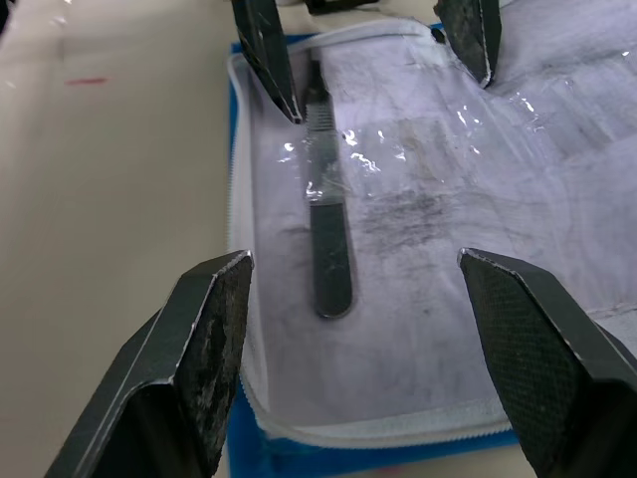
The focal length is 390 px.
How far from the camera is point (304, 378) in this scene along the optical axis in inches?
3.75

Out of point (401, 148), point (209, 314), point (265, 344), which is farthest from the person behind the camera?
point (401, 148)

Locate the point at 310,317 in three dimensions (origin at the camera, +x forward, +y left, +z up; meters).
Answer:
(0.104, 0.002, -0.022)

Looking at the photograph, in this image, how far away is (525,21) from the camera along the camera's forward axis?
14.9cm

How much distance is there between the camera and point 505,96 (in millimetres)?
142

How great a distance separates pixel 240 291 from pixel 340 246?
0.034 m

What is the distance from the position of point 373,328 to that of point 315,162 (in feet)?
0.196

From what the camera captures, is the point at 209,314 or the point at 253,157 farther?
the point at 253,157

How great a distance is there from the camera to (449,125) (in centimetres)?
14.0

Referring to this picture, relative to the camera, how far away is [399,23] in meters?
0.171

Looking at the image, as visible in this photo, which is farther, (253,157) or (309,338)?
(253,157)

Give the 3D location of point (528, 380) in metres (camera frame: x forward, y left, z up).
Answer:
(0.069, -0.037, -0.026)

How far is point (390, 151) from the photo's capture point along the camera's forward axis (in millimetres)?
134

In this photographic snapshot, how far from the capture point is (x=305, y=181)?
0.423ft

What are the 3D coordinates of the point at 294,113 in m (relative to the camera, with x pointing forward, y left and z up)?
(0.142, 0.009, 0.044)

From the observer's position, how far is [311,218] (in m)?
0.121

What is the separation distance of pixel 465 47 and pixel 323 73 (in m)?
0.056

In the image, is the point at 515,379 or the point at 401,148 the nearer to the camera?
the point at 515,379

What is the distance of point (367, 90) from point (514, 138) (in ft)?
0.185

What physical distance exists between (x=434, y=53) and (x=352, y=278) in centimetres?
10.9

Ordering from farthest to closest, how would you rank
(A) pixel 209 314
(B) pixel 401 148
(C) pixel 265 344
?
(B) pixel 401 148
(C) pixel 265 344
(A) pixel 209 314

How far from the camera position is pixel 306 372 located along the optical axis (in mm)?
96

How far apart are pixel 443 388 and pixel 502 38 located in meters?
0.134
